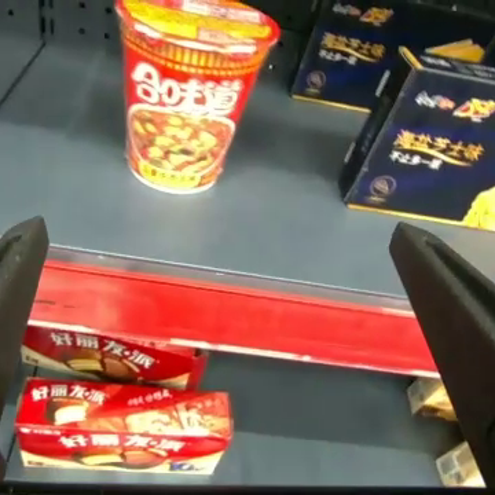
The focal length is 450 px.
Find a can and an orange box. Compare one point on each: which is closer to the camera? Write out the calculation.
Can: pixel (197, 41), depth ≈ 23.4 cm
Orange box: pixel (112, 426), depth ≈ 52.4 cm
Comparison: 23.4 < 52.4
Answer: can
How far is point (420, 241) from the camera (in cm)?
11.1
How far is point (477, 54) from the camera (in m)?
0.445
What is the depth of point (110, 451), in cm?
54.6
